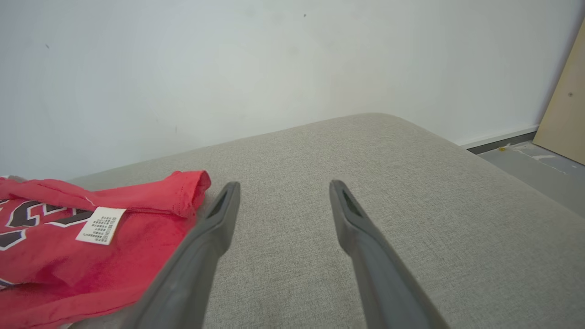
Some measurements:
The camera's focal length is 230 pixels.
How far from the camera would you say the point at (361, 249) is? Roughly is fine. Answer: 8 cm
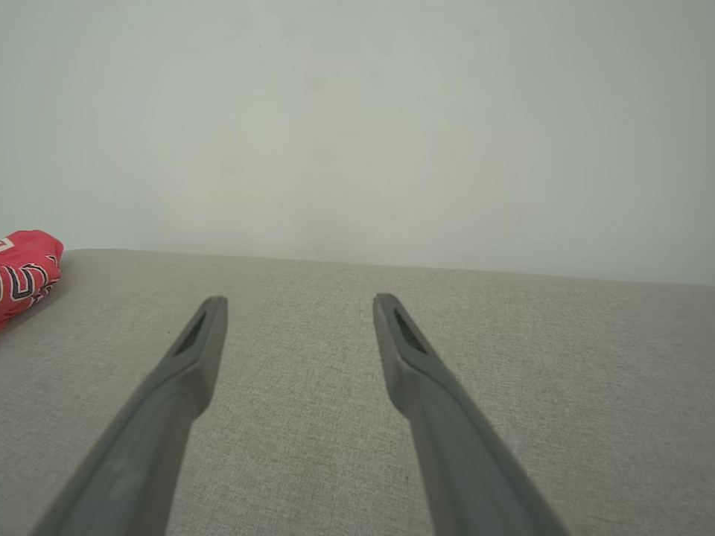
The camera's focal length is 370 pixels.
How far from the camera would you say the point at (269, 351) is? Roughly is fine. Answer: 29 cm
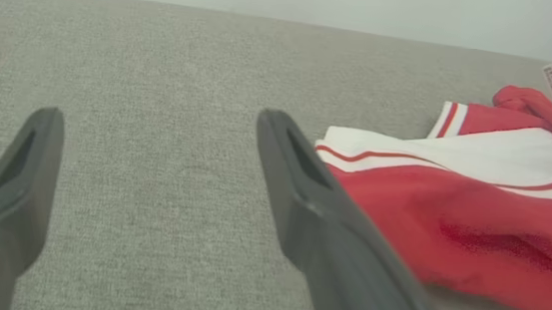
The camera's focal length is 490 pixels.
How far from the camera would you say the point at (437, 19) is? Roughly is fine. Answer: 73 cm
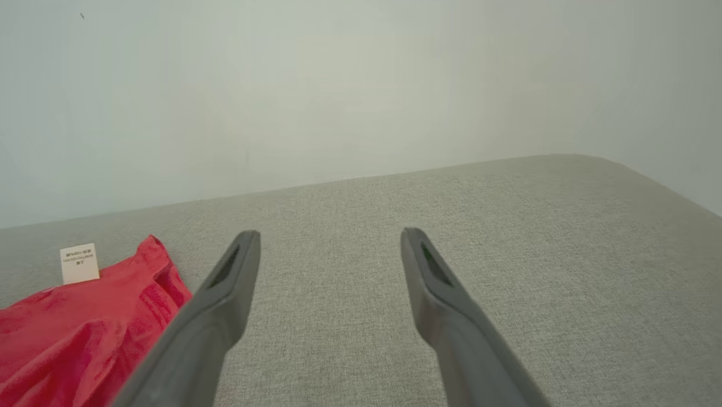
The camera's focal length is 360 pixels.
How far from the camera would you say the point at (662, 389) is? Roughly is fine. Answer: 18 cm
